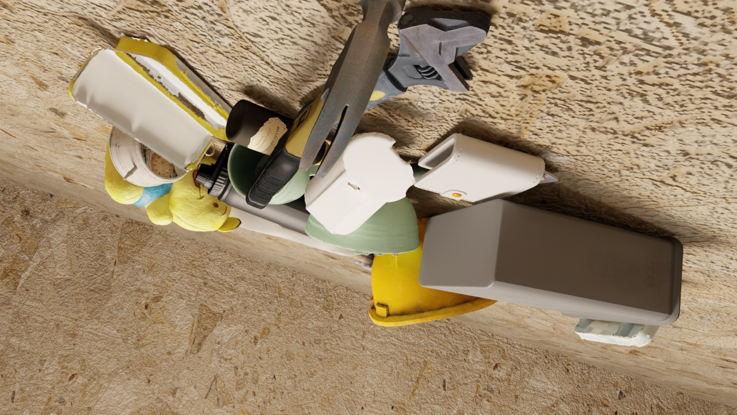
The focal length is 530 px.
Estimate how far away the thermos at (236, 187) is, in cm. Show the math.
Opposite edges: (197, 171), (308, 215)
True size across the line of sight ≈ 17.3 cm
Apparent size = √((308 - 197)² + (215 - 171)²) = 119 px
Depth = focal length · true size / apparent size = 530 · 17.3 / 119 = 77.1 cm
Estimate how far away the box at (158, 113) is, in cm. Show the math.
Opposite edges: (92, 53), (226, 139)
True size across the line of sight ≈ 17.8 cm
Apparent size = √((226 - 92)² + (139 - 53)²) = 159 px
Depth = focal length · true size / apparent size = 530 · 17.8 / 159 = 59.3 cm
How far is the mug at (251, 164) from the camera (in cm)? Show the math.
Opposite edges: (227, 165), (303, 194)
True size across the line of sight ≈ 10.3 cm
Apparent size = √((303 - 227)² + (194 - 165)²) = 81 px
Depth = focal length · true size / apparent size = 530 · 10.3 / 81 = 67.4 cm
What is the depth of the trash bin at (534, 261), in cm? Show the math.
Opposite edges: (424, 235), (680, 288)
True size across the line of sight ≈ 30.3 cm
Apparent size = √((680 - 424)² + (288 - 235)²) = 261 px
Depth = focal length · true size / apparent size = 530 · 30.3 / 261 = 61.5 cm
